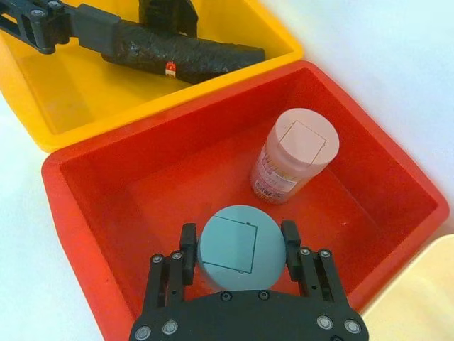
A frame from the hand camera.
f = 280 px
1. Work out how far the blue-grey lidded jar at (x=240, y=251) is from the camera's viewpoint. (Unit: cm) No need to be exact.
15
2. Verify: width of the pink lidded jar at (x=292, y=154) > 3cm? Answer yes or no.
yes
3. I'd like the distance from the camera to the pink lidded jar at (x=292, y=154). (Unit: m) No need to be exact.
0.19
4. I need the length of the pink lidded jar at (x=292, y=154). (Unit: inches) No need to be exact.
3
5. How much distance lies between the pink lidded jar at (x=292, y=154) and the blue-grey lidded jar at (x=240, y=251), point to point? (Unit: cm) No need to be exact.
8
